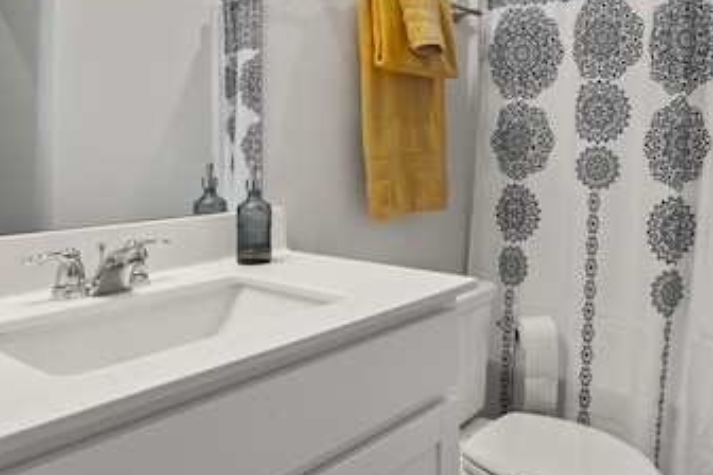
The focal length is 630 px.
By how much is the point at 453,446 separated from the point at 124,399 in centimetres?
62

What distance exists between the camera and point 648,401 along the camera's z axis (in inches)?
66.1

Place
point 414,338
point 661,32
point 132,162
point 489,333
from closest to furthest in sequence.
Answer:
point 414,338 → point 132,162 → point 661,32 → point 489,333

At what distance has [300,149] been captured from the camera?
1.50 meters

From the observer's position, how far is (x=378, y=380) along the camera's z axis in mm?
956

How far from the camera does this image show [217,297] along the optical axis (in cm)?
120

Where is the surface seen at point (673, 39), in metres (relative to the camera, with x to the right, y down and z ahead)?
(0.84, -0.52, 1.51)

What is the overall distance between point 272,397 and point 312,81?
35.1 inches

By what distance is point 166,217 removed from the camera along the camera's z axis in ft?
4.26

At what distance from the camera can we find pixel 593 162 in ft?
5.60

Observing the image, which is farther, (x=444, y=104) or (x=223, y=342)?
(x=444, y=104)

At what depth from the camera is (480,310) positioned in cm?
167

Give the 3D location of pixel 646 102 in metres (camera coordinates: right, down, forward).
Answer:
(0.79, -0.36, 1.59)

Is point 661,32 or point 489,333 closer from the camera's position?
point 661,32

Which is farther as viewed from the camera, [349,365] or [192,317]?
[192,317]

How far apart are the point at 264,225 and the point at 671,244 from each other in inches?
41.6

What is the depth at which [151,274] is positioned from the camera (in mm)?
1244

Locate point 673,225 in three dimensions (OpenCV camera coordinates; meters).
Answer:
(0.85, -0.03, 1.58)

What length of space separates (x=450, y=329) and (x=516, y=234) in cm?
88

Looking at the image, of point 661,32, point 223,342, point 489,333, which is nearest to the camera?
point 223,342

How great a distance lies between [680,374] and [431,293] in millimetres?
1007

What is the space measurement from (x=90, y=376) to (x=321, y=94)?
0.96m

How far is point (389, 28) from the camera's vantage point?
1.51 meters
